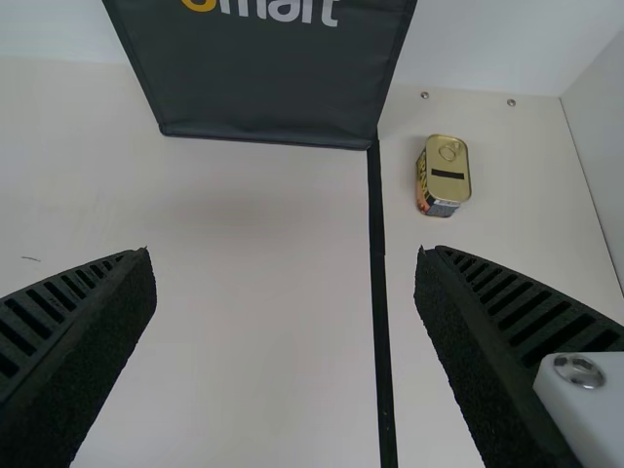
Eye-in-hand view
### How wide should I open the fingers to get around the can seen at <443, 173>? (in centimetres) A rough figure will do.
About 6 cm across.

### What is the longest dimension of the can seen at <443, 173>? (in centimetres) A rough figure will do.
It measures roughly 11 cm.

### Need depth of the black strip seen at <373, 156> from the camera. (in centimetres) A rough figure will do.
About 54 cm from the camera.

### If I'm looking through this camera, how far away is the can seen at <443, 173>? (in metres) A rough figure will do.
0.48 m from the camera.

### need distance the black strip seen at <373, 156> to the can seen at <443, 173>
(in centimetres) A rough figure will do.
Somewhere around 10 cm.

